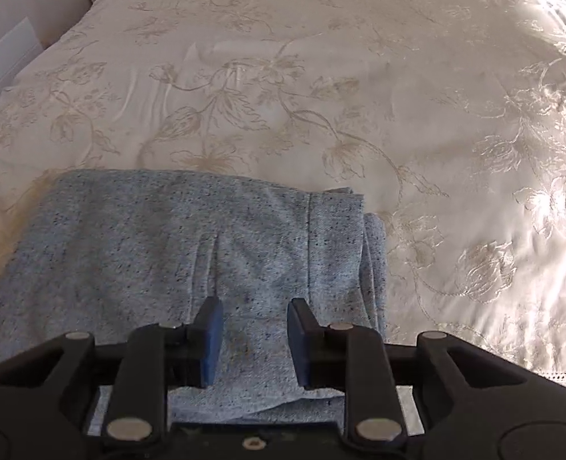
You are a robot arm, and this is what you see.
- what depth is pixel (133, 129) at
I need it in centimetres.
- The camera is 44.1 centimetres from pixel (133, 129).
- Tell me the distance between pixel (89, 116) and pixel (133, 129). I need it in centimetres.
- About 7.6 centimetres, straight-line.
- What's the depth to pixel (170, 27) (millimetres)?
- About 576 millimetres.
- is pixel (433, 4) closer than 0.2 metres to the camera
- No
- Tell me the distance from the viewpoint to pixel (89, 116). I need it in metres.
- I'd estimate 0.464 metres.
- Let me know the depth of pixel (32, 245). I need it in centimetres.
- Roughly 34.8 centimetres from the viewpoint.
